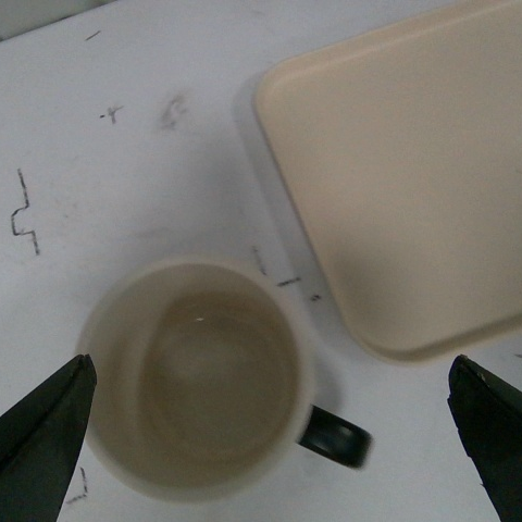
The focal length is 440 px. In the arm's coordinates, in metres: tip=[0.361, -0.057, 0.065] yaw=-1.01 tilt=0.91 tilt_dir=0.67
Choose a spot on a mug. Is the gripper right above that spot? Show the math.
Mug: at (202, 375)
Going straight down, the gripper lands at: (269, 405)
Gap right in the image ≈ -0.038 m
Gap up in the image ≈ 0.017 m
Image right, in the arm's axes = (cos(yaw), sin(yaw)) = (cos(-1.01), sin(-1.01)) = (0.532, -0.847)
Image up, in the arm's axes = (-sin(yaw), cos(yaw)) = (0.847, 0.532)
Move = gap right × image right + gap up × image up = -0.038 × (0.532, -0.847) + 0.017 × (0.847, 0.532) = (-0.006, 0.041) m
New position = tip + move = (0.361, -0.057) + (-0.006, 0.041) = (0.355, -0.016) m
Length of the move = √((-0.006)² + 0.041²) = 0.041 m
Lined up (within 0.02 m)? 0.041 ≥ 0.02, so no
